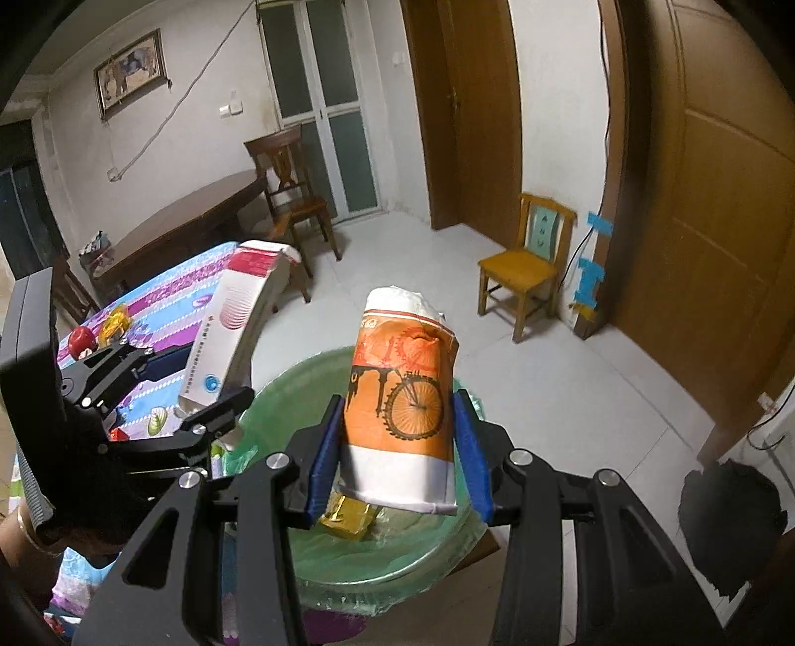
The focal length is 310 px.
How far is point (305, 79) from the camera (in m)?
1.656
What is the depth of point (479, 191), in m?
1.773
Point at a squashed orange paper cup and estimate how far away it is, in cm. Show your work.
Pixel: (403, 393)
Endpoints: (346, 398), (452, 401)
Size in the image = √((452 - 346)² + (401 - 398)²) = 106 px
Real size ≈ 4.0 cm
Distance = focal length · real size / size in the image = 310 · 4.0 / 106 = 11.7 cm
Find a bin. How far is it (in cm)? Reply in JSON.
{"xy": [447, 541], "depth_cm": 17.4}
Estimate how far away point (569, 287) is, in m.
1.150
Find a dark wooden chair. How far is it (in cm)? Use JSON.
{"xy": [293, 199], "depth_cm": 207.6}
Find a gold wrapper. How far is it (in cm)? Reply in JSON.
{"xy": [347, 517], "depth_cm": 24.6}
